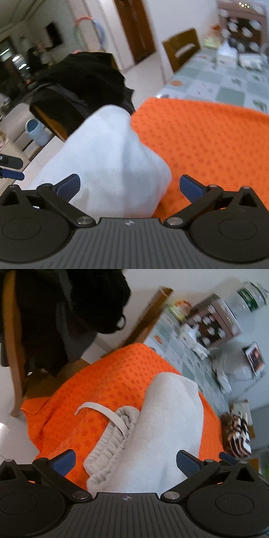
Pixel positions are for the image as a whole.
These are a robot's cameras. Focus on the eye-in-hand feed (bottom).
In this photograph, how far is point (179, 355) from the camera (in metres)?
0.652

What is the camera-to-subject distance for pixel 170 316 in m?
0.838

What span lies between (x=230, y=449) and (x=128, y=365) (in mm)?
657

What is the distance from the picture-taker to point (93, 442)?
257 mm

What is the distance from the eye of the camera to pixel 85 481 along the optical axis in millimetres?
216

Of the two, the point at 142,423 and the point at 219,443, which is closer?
the point at 142,423

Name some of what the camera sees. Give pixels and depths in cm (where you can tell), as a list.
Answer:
- orange patterned cloth (108, 376)
- wooden chair (13, 356): 30.2 cm
- flat white drawstring (106, 414): 27.7 cm
- elastic waistband (112, 441): 25.5 cm

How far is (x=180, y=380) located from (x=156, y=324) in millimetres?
476

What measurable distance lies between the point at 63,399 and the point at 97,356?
970 mm

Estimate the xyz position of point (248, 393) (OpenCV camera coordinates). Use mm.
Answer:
(1215, -129, 1323)

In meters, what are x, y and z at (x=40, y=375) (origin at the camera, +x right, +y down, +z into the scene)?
(-0.379, -0.120, 0.542)

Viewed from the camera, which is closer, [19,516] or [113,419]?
[19,516]

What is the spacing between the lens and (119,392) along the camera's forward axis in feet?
1.102

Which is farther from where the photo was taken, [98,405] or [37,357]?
[37,357]

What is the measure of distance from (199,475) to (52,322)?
433 millimetres

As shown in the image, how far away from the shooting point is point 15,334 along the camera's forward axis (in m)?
0.256

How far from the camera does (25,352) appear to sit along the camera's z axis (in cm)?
35.2

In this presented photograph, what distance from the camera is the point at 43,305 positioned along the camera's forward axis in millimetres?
258
